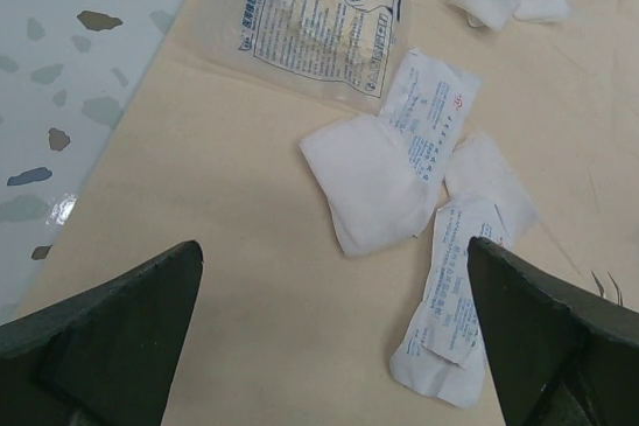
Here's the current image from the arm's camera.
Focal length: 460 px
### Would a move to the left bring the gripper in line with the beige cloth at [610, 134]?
No

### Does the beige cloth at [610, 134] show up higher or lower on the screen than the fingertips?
Higher

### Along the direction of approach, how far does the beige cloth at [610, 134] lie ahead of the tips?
16.4 cm

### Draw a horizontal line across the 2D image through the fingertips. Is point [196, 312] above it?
No

